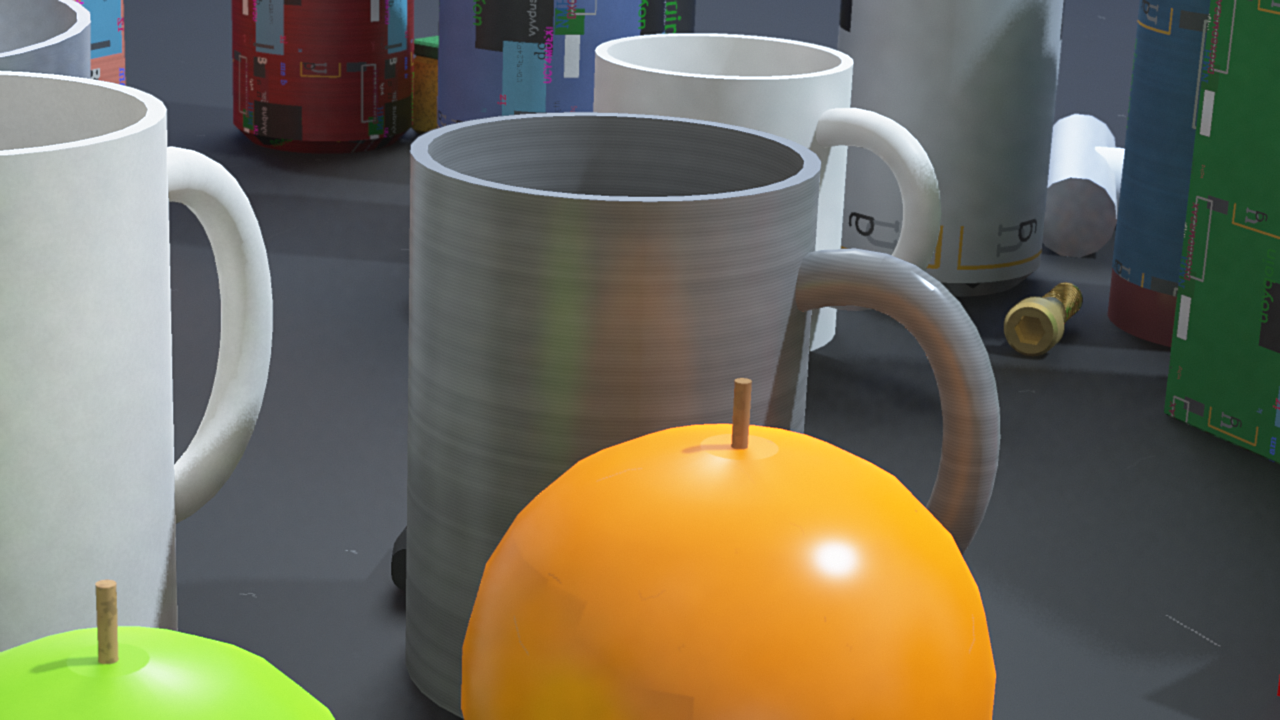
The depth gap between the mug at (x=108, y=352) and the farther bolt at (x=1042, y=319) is 26.4 cm.
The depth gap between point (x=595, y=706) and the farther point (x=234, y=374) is 13.3 cm.
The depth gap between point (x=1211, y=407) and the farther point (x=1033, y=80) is 10.1 cm.
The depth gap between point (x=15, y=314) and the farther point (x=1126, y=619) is 10.9 cm.
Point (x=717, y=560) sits 31.5 cm from the camera.
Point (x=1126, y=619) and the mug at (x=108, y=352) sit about 21.5 cm from each other.
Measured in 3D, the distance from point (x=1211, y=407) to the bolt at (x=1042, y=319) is 6.9 cm.
